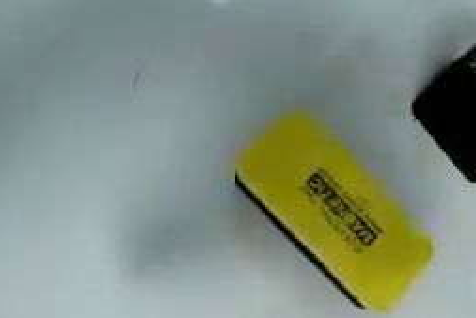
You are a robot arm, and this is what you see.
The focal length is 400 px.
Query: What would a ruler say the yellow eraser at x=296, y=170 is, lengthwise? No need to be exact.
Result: Maybe 107 millimetres.
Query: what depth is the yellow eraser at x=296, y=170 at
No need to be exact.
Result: Maybe 195 millimetres.
